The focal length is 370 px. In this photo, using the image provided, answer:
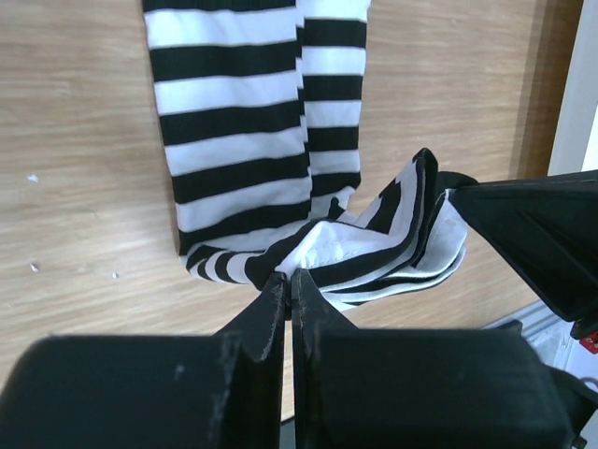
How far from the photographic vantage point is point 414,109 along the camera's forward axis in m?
0.33

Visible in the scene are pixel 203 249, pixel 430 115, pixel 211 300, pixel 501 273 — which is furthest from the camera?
pixel 501 273

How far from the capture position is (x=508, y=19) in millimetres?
358

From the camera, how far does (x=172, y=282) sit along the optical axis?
0.27 metres

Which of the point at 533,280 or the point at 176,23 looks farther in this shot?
the point at 176,23

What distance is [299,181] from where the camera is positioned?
27.8 cm

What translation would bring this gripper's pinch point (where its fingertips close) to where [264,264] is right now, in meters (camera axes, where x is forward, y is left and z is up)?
(0.008, 0.012, 0.002)

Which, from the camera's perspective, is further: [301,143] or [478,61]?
[478,61]

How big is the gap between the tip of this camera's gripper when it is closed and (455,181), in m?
0.11

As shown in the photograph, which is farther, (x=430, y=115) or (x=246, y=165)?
(x=430, y=115)

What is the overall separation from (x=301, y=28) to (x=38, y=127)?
0.17 metres

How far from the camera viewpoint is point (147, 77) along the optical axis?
0.724ft

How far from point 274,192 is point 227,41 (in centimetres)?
10.4

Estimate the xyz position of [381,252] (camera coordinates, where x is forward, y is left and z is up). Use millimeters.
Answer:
(152, -34, -11)

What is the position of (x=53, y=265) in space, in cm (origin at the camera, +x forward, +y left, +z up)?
(22.5, 15.3, -2.4)

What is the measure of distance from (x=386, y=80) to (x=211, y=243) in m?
0.20

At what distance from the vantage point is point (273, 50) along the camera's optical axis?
0.24m

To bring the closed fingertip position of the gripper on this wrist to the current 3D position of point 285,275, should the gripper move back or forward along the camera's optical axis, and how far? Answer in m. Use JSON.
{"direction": "back", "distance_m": 0.019}

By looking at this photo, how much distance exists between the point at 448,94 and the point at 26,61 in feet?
1.07

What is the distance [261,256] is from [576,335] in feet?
0.46

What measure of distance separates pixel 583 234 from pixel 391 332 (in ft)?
0.56

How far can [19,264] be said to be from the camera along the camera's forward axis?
0.22 m

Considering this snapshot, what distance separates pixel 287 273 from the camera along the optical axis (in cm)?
13.4

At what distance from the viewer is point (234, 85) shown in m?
0.24

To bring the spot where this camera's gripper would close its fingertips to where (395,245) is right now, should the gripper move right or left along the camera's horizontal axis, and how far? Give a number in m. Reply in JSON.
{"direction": "right", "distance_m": 0.044}

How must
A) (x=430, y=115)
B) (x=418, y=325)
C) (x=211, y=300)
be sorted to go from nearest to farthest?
(x=211, y=300)
(x=430, y=115)
(x=418, y=325)

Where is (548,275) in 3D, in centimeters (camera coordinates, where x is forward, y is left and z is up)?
(17.6, -12.1, -2.4)
